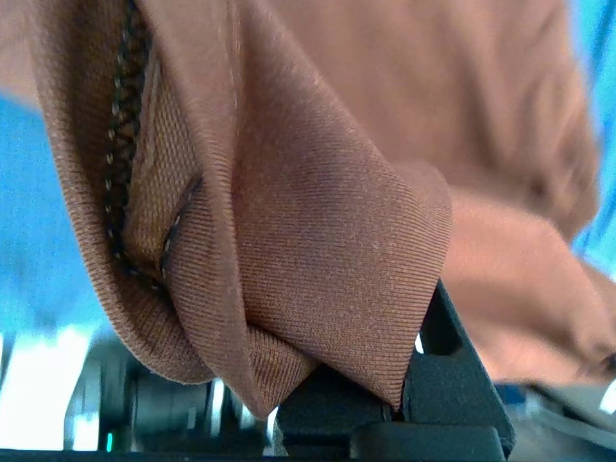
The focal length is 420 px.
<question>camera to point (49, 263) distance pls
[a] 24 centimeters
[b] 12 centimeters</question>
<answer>a</answer>
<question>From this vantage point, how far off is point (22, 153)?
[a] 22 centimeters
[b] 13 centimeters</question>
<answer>a</answer>
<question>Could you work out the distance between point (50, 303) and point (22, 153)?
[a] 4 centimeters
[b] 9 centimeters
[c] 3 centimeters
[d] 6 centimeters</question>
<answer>b</answer>
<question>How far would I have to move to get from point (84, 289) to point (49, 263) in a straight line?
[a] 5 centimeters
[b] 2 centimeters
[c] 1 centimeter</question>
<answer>b</answer>
